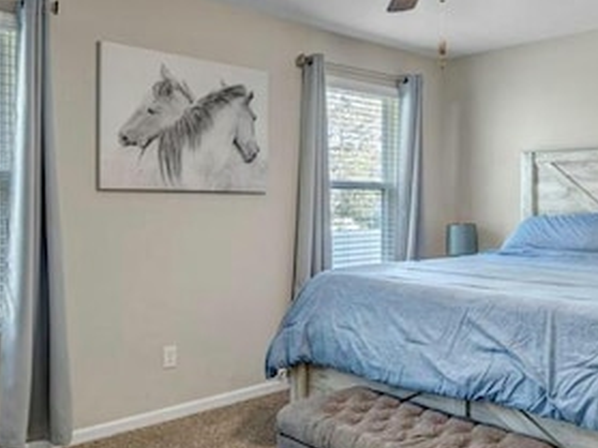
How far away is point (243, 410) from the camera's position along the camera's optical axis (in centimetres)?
387

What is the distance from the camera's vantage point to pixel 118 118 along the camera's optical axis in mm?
3546

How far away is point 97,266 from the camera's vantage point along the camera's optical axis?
11.6 feet

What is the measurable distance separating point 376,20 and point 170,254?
1.97 m

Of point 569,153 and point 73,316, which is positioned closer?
point 73,316

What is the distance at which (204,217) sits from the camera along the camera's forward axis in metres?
3.90

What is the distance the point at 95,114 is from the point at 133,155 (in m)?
0.28

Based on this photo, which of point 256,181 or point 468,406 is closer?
point 468,406

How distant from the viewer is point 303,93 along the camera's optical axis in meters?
4.25

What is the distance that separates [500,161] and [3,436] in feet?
11.9

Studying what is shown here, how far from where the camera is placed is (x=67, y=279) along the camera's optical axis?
11.3 feet

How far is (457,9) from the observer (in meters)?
3.81

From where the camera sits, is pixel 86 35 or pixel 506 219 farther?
pixel 506 219

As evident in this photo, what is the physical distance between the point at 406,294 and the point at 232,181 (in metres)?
1.66

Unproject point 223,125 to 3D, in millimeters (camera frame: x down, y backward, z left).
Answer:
(-599, -3900, 424)

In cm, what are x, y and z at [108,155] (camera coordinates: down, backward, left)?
(-37, -352, 97)

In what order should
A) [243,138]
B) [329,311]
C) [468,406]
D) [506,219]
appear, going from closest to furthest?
[468,406] → [329,311] → [243,138] → [506,219]

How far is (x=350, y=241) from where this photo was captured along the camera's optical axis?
4626 mm

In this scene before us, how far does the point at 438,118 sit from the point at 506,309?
3218mm

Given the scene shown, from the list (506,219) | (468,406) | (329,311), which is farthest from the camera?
(506,219)

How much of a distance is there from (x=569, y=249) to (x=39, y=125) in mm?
2981

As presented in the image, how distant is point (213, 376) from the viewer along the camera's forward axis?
396 cm

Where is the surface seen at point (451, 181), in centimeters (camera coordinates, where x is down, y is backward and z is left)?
(-36, -513, -130)
